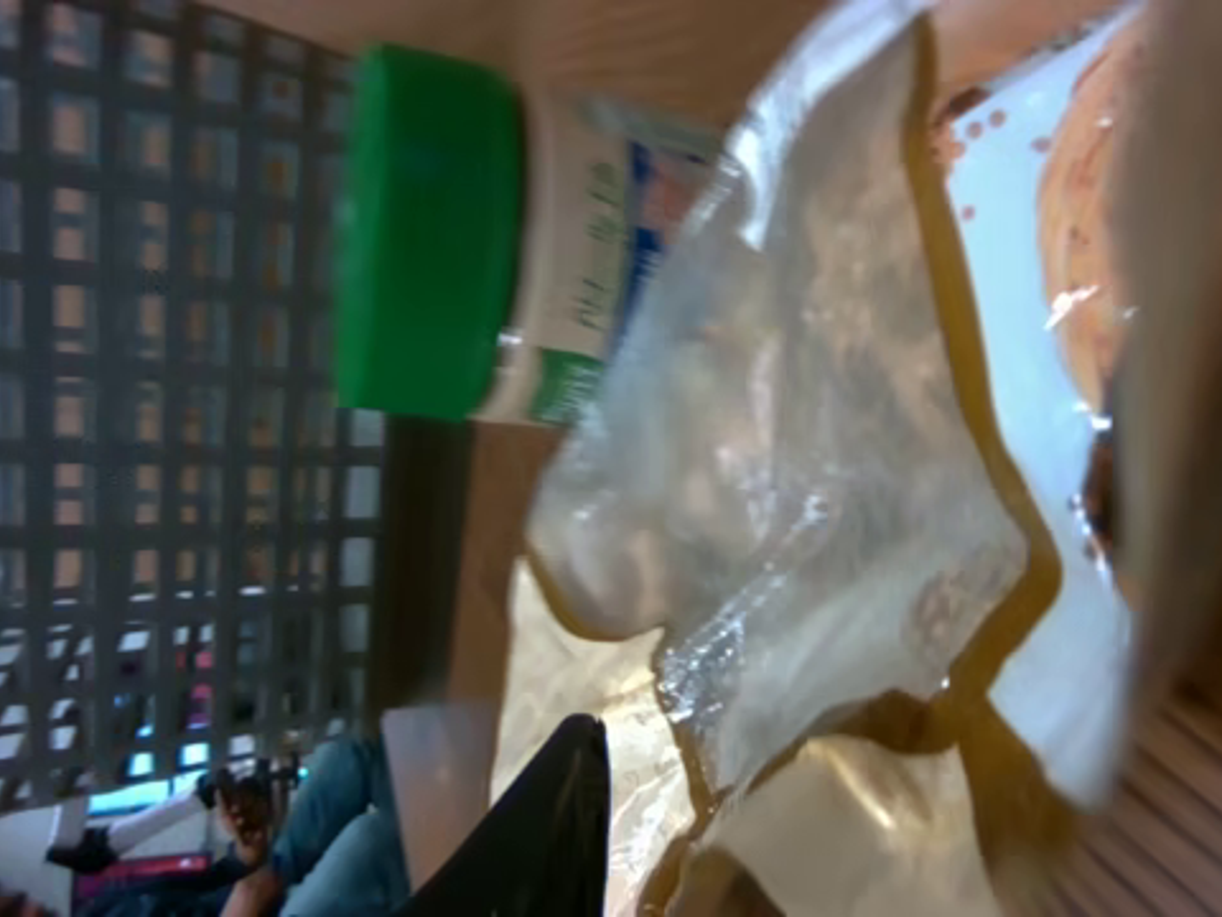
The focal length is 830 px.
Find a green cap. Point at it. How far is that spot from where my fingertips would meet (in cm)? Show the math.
Where the fingertips would meet: pixel (696, 758), depth ~ 9.5 cm
Green cap: pixel (431, 227), depth ~ 15.3 cm
Ahead = object depth - fingertip depth = 15.3 - 9.5 = 5.8 cm
Right of the fingertips ~ -4.9 cm
Down from the fingertips ~ -7.7 cm
Total distance = sqrt(ahead**2 + right**2 + down**2) = sqrt(5.8**2 + (-4.9)**2 + (-7.7)**2) = 10.8 cm
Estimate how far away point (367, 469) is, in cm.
39.3
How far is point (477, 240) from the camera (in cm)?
15.6
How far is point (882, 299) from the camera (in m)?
0.12
